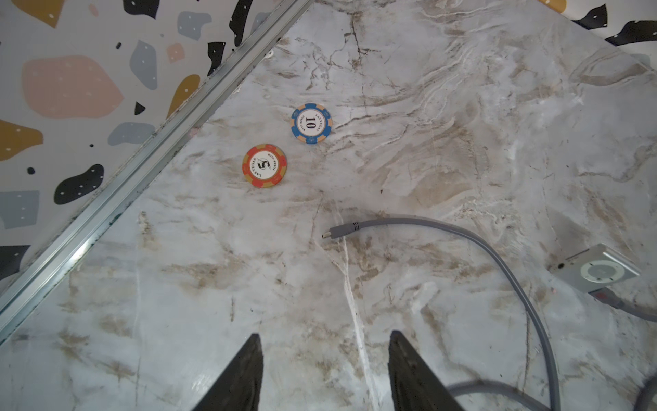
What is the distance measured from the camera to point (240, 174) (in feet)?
0.703

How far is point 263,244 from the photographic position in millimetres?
201

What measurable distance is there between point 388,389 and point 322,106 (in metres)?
0.239

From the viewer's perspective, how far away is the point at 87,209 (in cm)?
23.2

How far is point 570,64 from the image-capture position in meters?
0.261

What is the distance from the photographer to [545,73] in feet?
0.840

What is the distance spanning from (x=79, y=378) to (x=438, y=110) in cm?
37.8

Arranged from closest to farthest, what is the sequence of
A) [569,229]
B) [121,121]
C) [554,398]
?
1. [554,398]
2. [569,229]
3. [121,121]

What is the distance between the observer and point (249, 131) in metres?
0.224

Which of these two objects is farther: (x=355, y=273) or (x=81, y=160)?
(x=81, y=160)

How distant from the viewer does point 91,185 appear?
24.4cm

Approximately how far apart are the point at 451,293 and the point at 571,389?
0.114 meters

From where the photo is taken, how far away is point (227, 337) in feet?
0.601

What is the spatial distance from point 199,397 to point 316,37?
0.332 m

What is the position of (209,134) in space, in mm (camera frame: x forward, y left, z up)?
(222, 110, 71)

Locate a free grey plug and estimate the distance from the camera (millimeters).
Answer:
(337, 232), 199 millimeters

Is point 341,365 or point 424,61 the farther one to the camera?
point 424,61

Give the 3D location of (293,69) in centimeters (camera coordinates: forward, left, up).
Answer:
(24.2, 3.3, 14.2)
